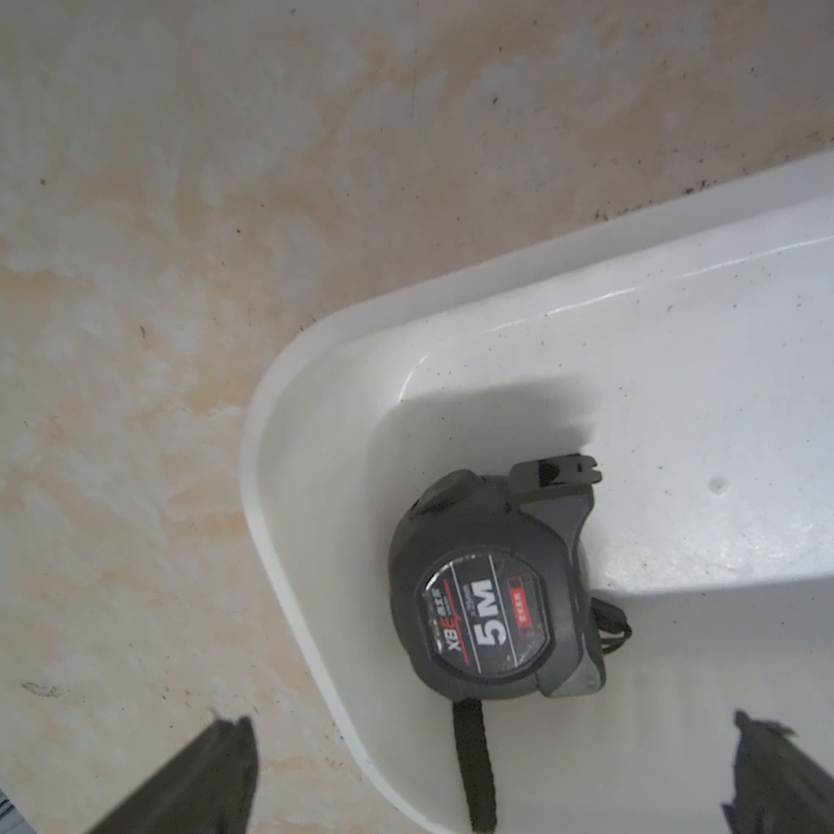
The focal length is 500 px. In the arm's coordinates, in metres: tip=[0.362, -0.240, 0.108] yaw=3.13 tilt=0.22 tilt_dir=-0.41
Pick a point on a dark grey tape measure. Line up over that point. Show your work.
Dark grey tape measure: at (486, 589)
Spot straight below the gripper: (511, 564)
Gap right in the image ≈ -0.007 m
Gap up in the image ≈ -0.008 m
Image right, in the arm's axes = (cos(yaw), sin(yaw)) = (cos(3.13), sin(3.13)) = (-1.000, 0.012)
Image up, in the arm's axes = (-sin(yaw), cos(yaw)) = (-0.012, -1.000)
Move = gap right * image right + gap up * image up = -0.007 * (-1.000, 0.012) + (-0.008) * (-0.012, -1.000) = (0.007, 0.008) m
Goal = tip + move = (0.362, -0.240) + (0.007, 0.008) = (0.369, -0.232) m
Distance to move = sqrt(0.007^2 + 0.008^2) = 0.011 m
Lined up before moving (within 0.02 m)? 0.011 < 0.02, so yes
